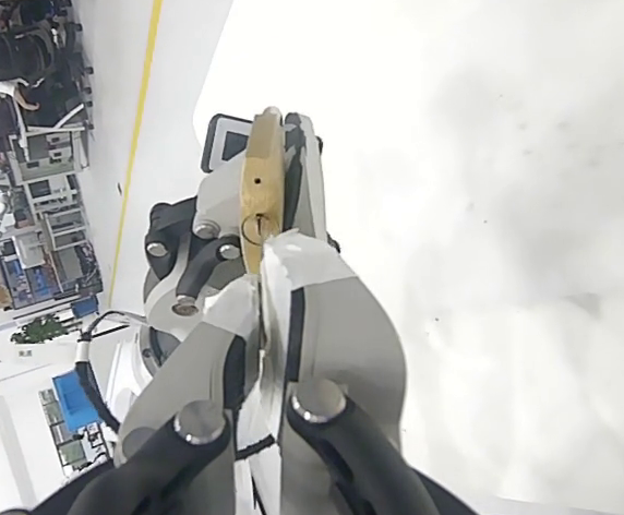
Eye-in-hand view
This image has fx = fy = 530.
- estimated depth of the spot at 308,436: 0.3 ft
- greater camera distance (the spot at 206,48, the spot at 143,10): The spot at 143,10
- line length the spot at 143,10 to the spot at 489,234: 10.0 ft
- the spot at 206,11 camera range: 7.3 ft
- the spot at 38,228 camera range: 17.9 ft
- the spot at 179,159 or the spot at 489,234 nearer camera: The spot at 489,234
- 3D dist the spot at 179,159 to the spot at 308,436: 10.1 ft
